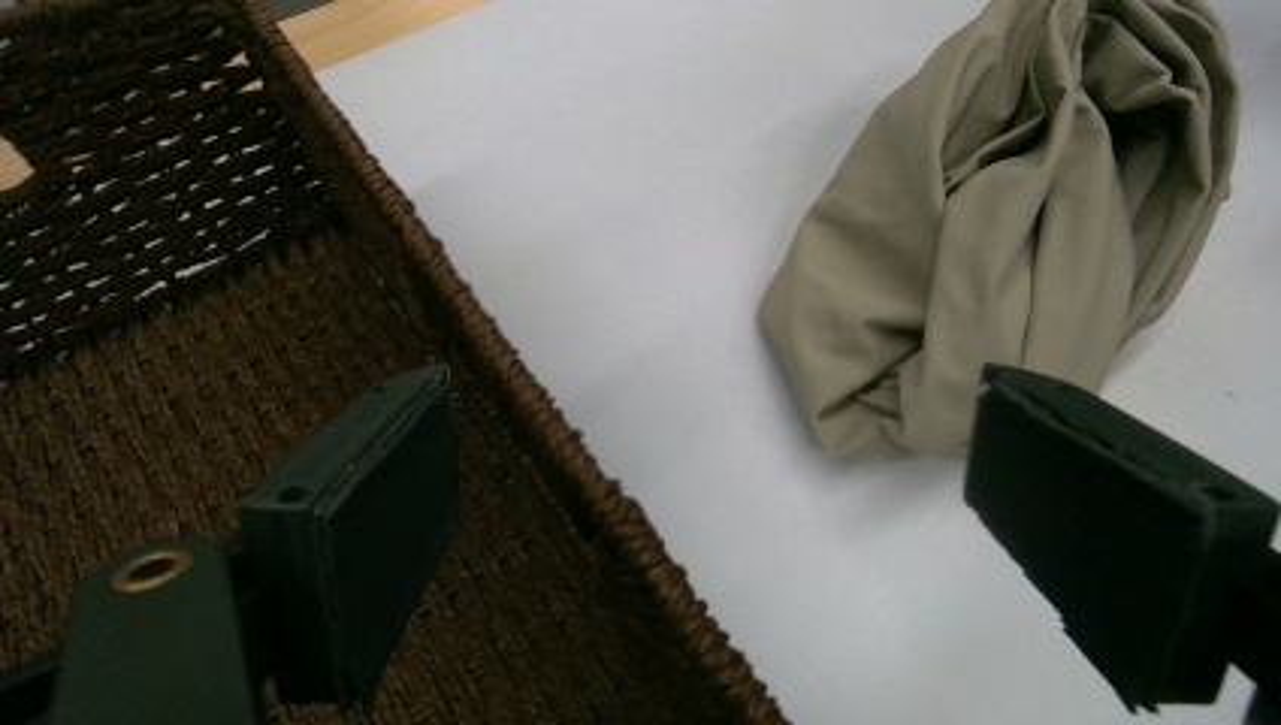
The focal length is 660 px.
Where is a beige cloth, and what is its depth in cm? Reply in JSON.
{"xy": [998, 243], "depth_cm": 21.7}
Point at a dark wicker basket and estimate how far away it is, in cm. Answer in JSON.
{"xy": [228, 279], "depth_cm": 28.5}
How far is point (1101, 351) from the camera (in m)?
0.234
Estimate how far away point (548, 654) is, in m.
0.212
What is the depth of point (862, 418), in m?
0.242
